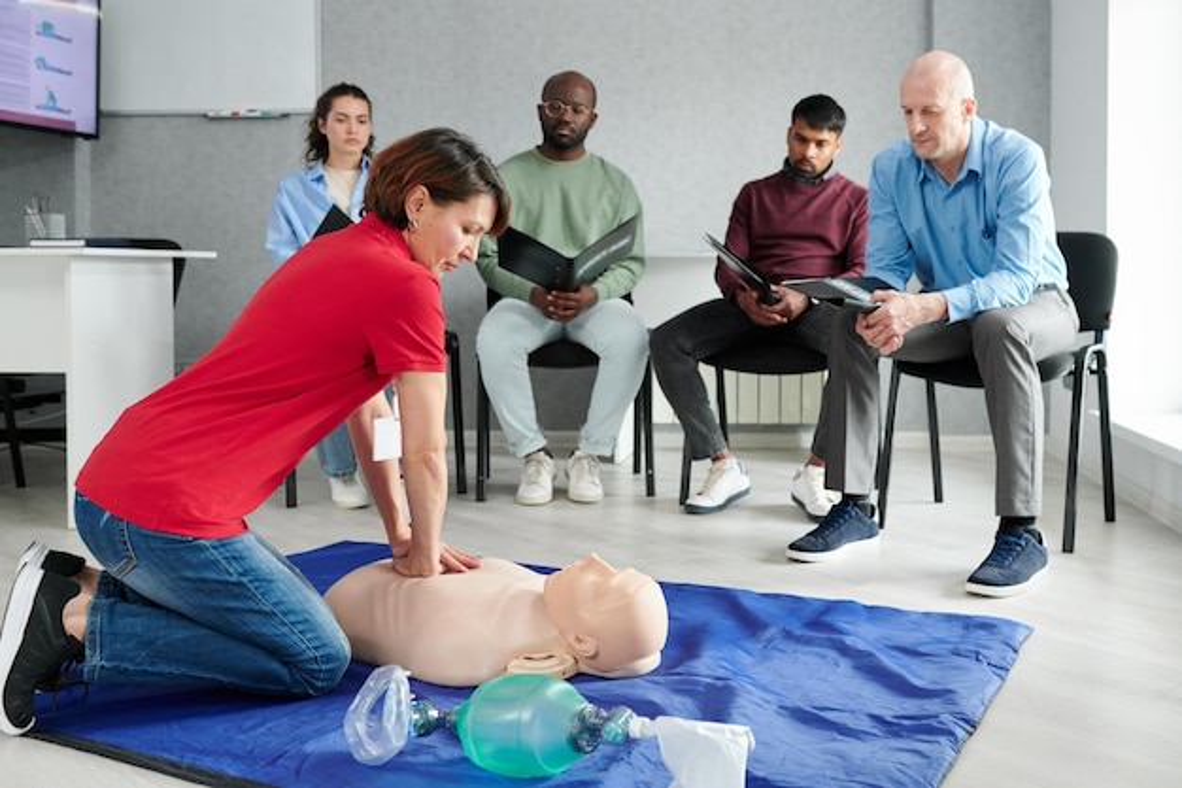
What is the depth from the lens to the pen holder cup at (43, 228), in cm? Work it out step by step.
Opposite edges: (24, 227), (67, 225)
Real span across the view: about 13.3 cm
Apparent span = sqrt((67 - 24)^2 + (227 - 225)^2) = 43 px
Focal length: about 1280 px
Depth = focal length * real span / apparent span = 1280 * 13.3 / 43 = 395.9 cm
